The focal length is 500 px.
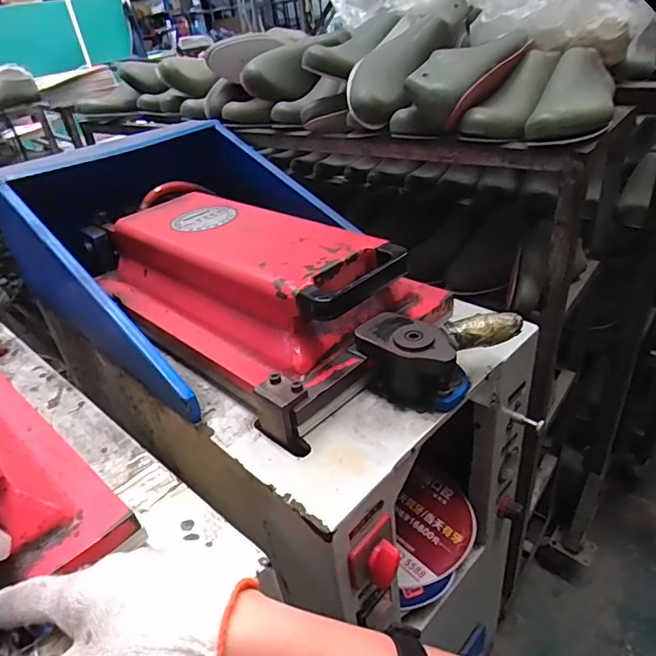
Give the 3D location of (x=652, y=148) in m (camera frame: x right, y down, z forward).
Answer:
(0.595, -0.330, 0.919)

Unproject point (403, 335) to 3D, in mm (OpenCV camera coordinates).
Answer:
(82, 8, 541)

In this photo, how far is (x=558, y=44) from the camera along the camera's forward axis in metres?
0.764

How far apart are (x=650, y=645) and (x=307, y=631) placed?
1.230m

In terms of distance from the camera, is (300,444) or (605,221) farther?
(605,221)

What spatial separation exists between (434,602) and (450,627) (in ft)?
1.561

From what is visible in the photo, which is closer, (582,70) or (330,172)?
(582,70)

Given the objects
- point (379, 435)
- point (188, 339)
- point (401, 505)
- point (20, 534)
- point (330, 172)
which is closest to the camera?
point (20, 534)

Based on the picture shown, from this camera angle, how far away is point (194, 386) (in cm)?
62.3

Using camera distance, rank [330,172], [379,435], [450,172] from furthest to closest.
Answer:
[330,172] → [450,172] → [379,435]

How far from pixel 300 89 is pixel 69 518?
82.0cm

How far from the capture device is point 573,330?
3.284 feet

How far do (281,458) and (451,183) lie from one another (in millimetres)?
796

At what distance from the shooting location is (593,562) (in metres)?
1.227

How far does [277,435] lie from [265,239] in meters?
0.256

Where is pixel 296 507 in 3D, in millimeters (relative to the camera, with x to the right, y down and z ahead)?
(-29, 164, 458)

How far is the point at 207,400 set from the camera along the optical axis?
596 mm

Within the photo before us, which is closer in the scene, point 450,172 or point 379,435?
point 379,435

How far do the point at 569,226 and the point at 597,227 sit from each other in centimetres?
29.1

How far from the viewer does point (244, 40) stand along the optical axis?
3.175 feet

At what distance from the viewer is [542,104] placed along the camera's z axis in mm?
641

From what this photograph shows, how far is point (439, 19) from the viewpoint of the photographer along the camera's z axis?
0.742 meters

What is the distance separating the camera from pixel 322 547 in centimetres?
46.0
